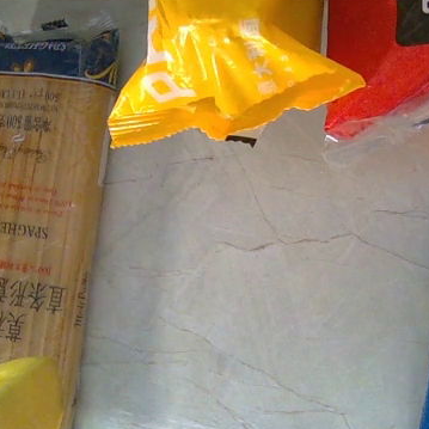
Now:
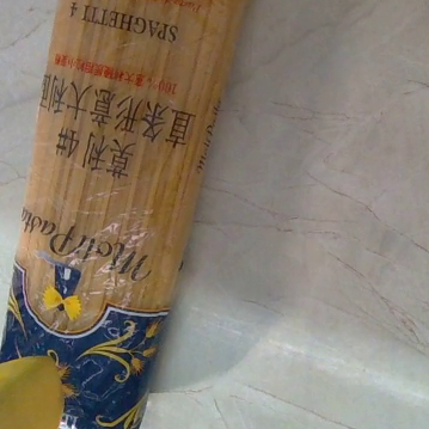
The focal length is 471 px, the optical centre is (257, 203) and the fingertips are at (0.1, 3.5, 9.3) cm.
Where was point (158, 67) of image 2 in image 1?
[37, 257]
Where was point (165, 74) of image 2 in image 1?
[43, 261]
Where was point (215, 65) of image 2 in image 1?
[78, 250]
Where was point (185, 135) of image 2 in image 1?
[61, 304]
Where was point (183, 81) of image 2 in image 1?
[56, 265]
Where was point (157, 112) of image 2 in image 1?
[39, 290]
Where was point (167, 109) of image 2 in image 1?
[46, 286]
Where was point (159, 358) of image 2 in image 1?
out of view
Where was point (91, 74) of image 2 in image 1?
out of view
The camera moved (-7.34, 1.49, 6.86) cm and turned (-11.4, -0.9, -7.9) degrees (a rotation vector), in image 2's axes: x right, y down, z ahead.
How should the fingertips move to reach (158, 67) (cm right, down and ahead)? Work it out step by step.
In image 1: (37, 257)
Lens distortion: small
Corrected for the turn = (37, 257) rotated by (11.4, 0.9, 7.9) degrees = (46, 133)
Parallax in x = 46 − 158 = -112 px
Pixels from centre = 46 − 257 = -211 px
Depth = (focal length × move right − pixels from centre × move ahead) ÷ parallax = (471 × (-7.34) − (-211) × 6.86) ÷ (-112) = (-3457.14 − (-1447.46)) ÷ (-112) = -2009.68 ÷ (-112) = 17.9 cm
Right of the camera = (x − centre x) × depth ÷ focal length = (158 − 257) × 17.9 ÷ 471 = -3.8 cm
Down from the camera = (y − centre y) × depth ÷ focal length = (67 − 203) × 17.9 ÷ 471 = -5.2 cm
Offset = (right, down, depth) − fingertips = (-3.8, -5.2, 17.9) − (0.1, 3.5, 9.3) = (-3.9, -8.7, 8.6) cm
Between the fingers? no
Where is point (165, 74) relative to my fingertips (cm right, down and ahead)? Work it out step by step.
In image 1: (43, 261)
Lens distortion: small
Corrected for the turn = (43, 261) rotated by (11.4, 0.9, 7.9) degrees = (52, 138)
Parallax in x = 52 − 165 = -113 px
Pixels from centre = 52 − 257 = -205 px
Depth = (focal length × move right − pixels from centre × move ahead) ÷ parallax = (471 × (-7.34) − (-205) × 6.86) ÷ (-113) = (-3457.14 − (-1406.3)) ÷ (-113) = -2050.84 ÷ (-113) = 18.1 cm
Right of the camera = (x − centre x) × depth ÷ focal length = (165 − 257) × 18.1 ÷ 471 = -3.5 cm
Down from the camera = (y − centre y) × depth ÷ focal length = (74 − 203) × 18.1 ÷ 471 = -5.0 cm
Offset = (right, down, depth) − fingertips = (-3.5, -5.0, 18.1) − (0.1, 3.5, 9.3) = (-3.6, -8.5, 8.8) cm
Between the fingers? no
